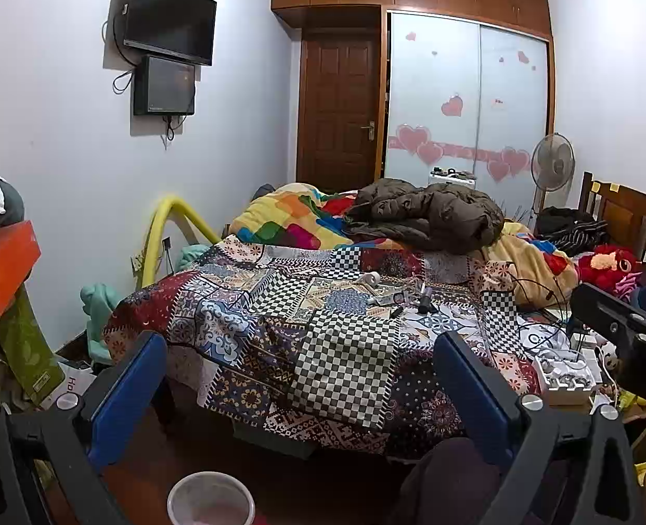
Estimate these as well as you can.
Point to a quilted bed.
(326, 324)
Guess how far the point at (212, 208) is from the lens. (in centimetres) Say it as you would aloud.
Two hundred two centimetres
